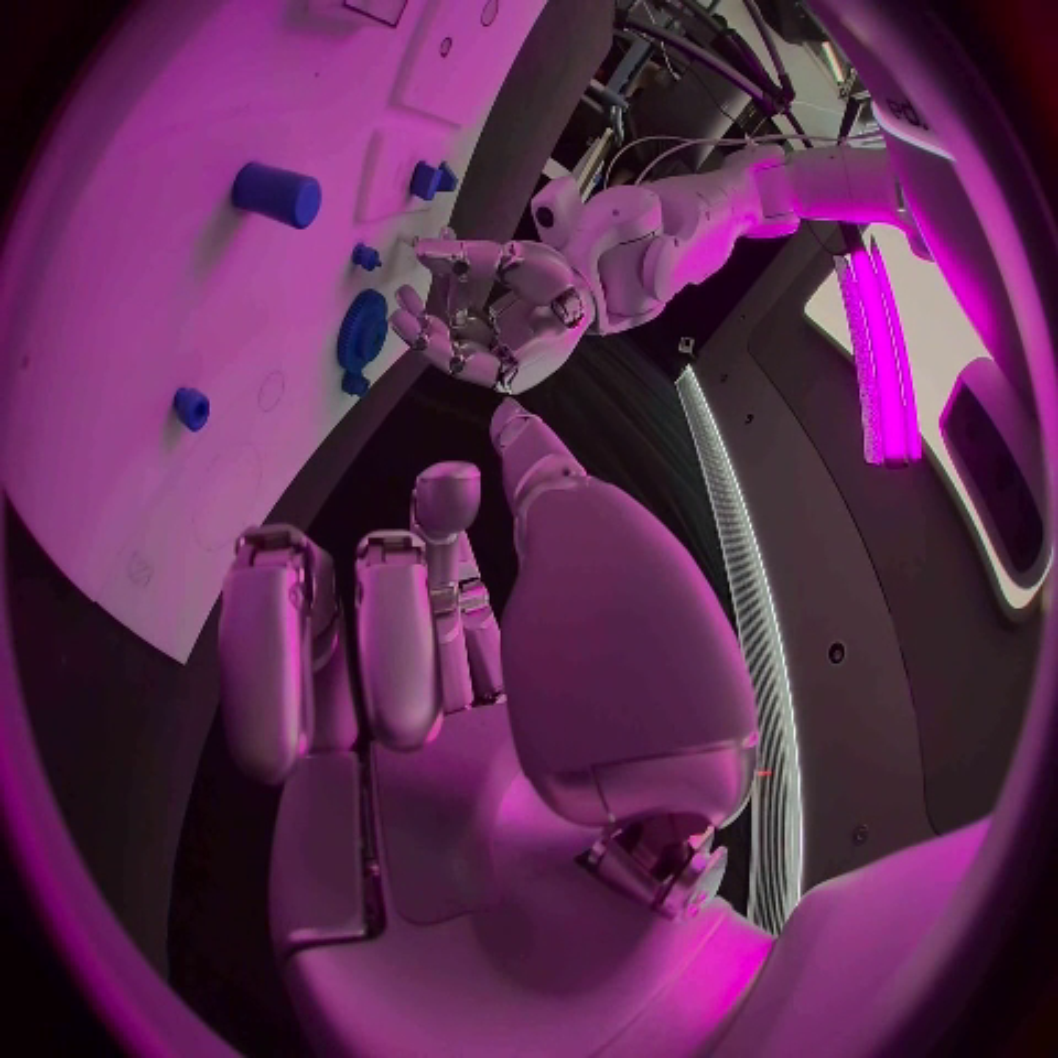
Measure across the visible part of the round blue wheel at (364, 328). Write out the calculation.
Actual size ≈ 6.0 cm
Endpoints: (345, 368), (382, 295)
Apparent size = √((382 − 345)² + (368 − 295)²) = 82 px
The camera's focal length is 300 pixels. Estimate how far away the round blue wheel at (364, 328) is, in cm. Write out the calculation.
Distance from the camera = focal length × actual size ÷ apparent size = 300 × 6.0 ÷ 82 = 22.0 cm
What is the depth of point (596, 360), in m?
1.65
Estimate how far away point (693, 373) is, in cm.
246.0
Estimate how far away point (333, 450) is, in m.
0.29
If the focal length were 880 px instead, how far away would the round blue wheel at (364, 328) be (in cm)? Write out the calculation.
Distance from the camera = focal length × actual size ÷ apparent size = 880 × 6.0 ÷ 82 = 64.4 cm
